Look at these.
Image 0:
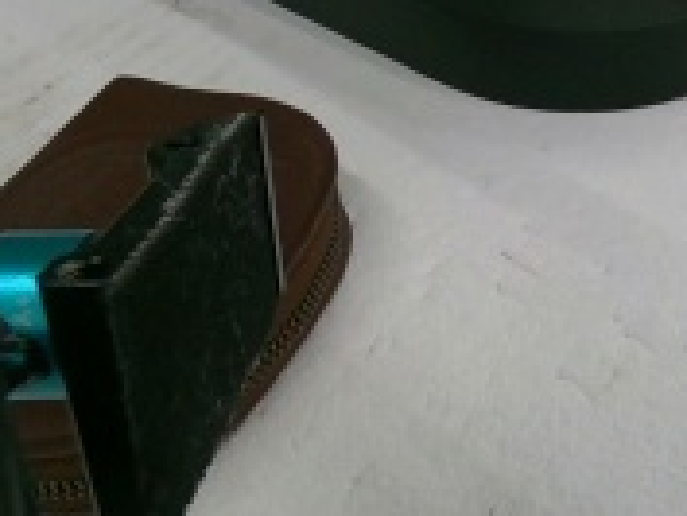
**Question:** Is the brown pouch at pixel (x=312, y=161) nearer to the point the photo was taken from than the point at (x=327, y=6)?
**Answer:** yes

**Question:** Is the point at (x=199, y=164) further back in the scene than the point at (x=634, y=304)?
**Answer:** no

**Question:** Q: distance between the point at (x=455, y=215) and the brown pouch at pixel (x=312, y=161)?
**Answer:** About 4.3 cm apart.

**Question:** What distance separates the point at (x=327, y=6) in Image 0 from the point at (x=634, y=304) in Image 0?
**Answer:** It comes to 15.3 cm.

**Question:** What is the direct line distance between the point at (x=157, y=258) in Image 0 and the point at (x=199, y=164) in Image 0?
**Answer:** Roughly 1.7 cm.

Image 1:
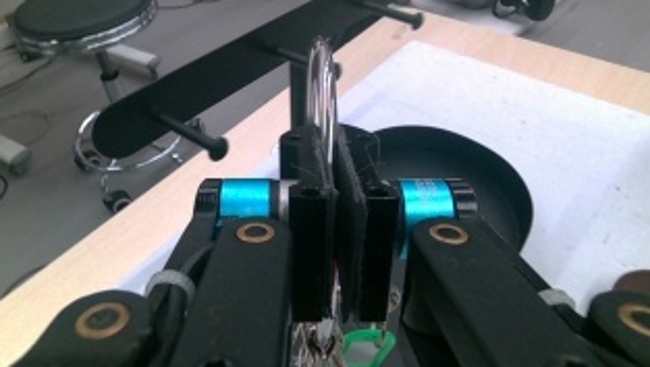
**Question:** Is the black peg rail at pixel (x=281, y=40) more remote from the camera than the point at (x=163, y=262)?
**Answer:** no

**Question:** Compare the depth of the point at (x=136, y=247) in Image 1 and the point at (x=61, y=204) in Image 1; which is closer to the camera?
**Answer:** Pretty sure it's the point at (x=136, y=247) in Image 1.

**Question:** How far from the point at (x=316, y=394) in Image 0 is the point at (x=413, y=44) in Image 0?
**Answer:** approx 12.2 cm

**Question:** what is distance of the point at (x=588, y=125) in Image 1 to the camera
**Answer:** Roughly 45.2 cm.

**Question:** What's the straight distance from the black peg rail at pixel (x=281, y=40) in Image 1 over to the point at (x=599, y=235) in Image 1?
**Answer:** Approximately 29.5 cm.

